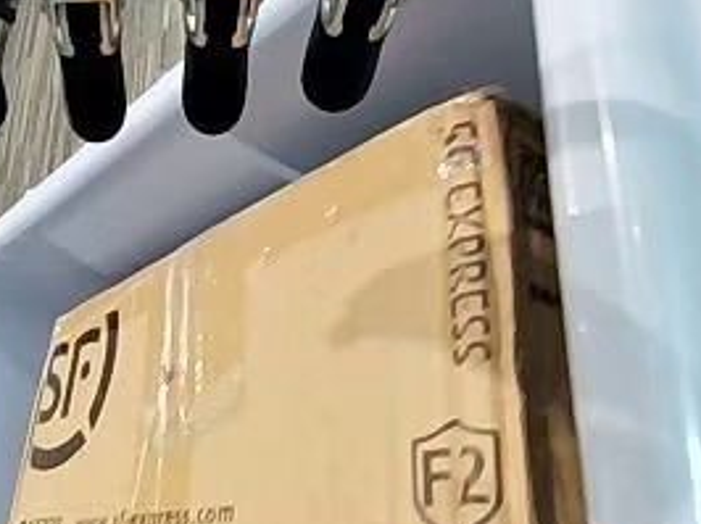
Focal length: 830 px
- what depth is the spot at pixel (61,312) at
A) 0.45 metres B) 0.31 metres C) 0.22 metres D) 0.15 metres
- A
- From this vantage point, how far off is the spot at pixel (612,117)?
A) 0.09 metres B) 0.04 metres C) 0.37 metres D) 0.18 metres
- D
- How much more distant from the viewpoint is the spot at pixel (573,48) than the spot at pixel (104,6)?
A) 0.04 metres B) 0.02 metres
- A
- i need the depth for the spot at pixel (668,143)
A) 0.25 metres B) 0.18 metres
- B
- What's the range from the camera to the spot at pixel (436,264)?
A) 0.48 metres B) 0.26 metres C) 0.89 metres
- B
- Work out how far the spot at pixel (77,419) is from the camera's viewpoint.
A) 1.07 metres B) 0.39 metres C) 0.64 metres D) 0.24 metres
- B
